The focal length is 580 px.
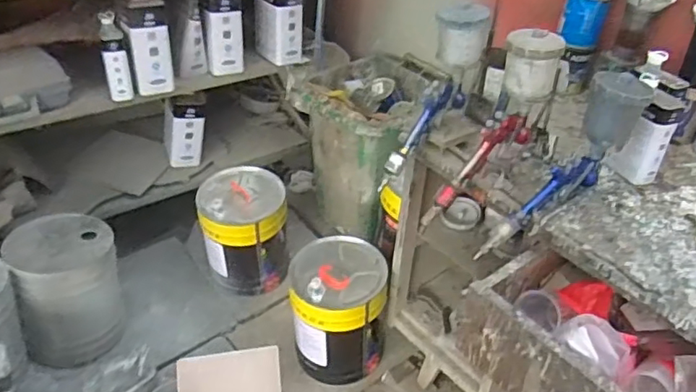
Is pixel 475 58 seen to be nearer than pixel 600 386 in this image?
No

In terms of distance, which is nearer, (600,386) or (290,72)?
(600,386)

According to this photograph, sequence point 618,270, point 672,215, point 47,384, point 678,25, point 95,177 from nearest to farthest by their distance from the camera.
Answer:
point 618,270
point 672,215
point 678,25
point 47,384
point 95,177

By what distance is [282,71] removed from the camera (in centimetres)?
208.0

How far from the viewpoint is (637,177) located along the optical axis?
1.173 metres

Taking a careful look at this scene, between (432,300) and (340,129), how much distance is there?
1.960 ft

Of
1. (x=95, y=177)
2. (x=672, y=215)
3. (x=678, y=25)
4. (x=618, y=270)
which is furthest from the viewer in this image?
(x=95, y=177)

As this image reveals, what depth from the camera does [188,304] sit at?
6.358ft

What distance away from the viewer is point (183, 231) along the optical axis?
2.096 m

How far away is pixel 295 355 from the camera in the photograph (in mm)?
1725

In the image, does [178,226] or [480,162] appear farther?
[178,226]

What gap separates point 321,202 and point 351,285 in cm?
59.6

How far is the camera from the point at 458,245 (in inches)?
56.56

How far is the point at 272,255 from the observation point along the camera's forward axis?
74.76 inches

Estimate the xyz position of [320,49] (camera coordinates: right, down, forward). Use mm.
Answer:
(-97, -526, 2085)

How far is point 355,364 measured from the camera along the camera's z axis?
1615 mm

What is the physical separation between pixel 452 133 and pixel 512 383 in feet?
1.745

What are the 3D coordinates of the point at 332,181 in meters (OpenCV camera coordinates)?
(-0.052, -0.051, 1.976)

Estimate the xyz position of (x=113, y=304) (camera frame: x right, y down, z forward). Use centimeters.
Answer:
(-67.3, 31.2, 171.7)

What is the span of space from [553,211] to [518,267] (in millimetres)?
130

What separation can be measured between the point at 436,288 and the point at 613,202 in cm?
67.9

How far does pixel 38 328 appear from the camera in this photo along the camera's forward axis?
1.711m

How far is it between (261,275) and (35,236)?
2.117 ft
